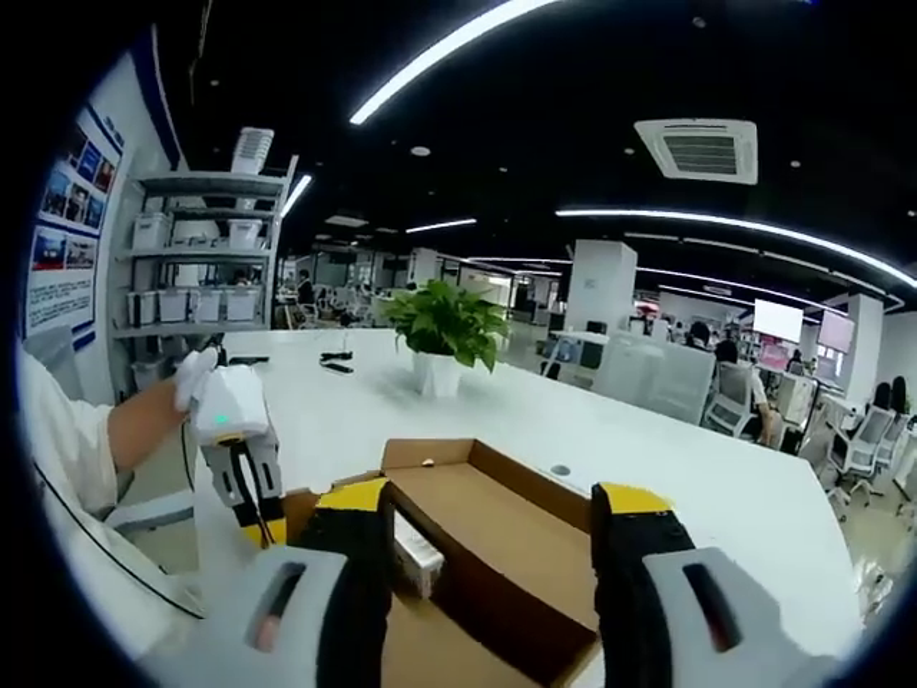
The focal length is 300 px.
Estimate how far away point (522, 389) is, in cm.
105.4
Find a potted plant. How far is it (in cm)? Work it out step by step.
Position in the image: (447, 323)
Edge pixels: (430, 282), (467, 366)
Size in the image = √((467 - 430)² + (366 - 282)²) = 92 px
Actual size ≈ 24.1 cm
Distance = focal length · actual size / size in the image = 300 · 24.1 / 92 = 78.6 cm
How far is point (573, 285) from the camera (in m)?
5.096
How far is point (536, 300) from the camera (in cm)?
517.2
